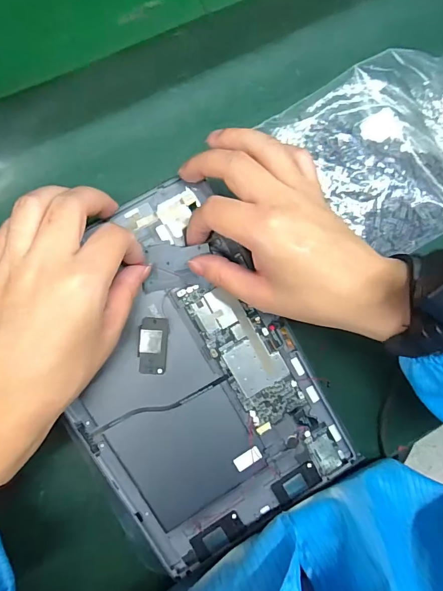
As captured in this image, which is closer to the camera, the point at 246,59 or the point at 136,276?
the point at 136,276

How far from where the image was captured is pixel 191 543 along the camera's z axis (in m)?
0.288

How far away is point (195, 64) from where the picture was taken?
1.007 feet

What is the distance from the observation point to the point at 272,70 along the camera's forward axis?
0.322 meters

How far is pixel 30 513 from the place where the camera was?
295mm

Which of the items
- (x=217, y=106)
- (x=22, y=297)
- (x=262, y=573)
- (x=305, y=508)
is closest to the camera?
(x=22, y=297)

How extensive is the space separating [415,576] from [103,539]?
0.737ft

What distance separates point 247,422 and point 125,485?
0.099 meters

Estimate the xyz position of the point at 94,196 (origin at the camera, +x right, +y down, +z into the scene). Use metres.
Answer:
(-0.074, -0.057, 0.232)

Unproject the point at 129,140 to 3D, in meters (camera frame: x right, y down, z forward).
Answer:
(-0.069, -0.117, 0.303)

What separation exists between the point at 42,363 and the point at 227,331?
132 millimetres

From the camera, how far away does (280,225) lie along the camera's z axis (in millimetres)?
217

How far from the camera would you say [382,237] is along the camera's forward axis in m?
0.323

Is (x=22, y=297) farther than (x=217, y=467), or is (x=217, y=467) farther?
(x=217, y=467)

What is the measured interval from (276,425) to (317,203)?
0.543 ft

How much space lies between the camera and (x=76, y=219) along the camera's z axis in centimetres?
21.4

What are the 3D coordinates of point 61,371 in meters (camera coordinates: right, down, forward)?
(-0.084, 0.040, 0.205)

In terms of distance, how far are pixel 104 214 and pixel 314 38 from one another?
23.6cm

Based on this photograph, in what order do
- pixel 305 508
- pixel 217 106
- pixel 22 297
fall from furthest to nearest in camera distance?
pixel 217 106 → pixel 305 508 → pixel 22 297

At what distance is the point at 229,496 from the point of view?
29.4 cm

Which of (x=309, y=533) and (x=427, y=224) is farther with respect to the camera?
(x=427, y=224)

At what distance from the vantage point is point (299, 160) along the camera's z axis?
9.53 inches

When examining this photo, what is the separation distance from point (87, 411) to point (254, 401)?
12.1 cm
